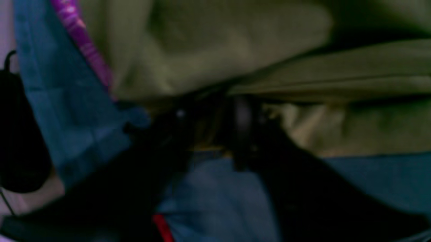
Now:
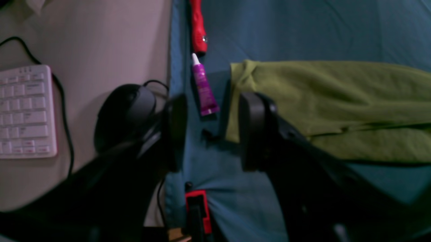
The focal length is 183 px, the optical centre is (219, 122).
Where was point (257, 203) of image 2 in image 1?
[241, 229]
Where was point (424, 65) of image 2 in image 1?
out of view
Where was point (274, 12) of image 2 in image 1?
out of view
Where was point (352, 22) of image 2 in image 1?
out of view
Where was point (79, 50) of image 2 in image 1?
out of view
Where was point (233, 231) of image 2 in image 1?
out of view
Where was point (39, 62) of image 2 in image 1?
out of view
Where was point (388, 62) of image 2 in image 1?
out of view
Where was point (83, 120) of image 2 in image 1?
out of view
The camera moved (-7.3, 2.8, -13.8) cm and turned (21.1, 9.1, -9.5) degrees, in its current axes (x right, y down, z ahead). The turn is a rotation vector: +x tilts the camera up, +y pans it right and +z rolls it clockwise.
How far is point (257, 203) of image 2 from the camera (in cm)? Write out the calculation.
Match in image 1: (241, 229)
Lens distortion: small
With the camera's turn undone = (241, 229) rotated by (-21.1, -9.1, 9.5) degrees = (182, 352)
Shift in y = 352 - 203 = 149 px
Pixels from centre = 352 - 122 = 230 px
Depth = (focal length * move down - pixels from centre * move ahead) / shift = (183 * 2.8 - 230 * (-13.8)) / 149 = (512.4 - (-3174)) / 149 = 3686.4 / 149 = 24.7 cm
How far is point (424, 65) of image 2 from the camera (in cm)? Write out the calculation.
Match in image 1: out of view, so can't triangulate
Estimated depth: about 25.9 cm
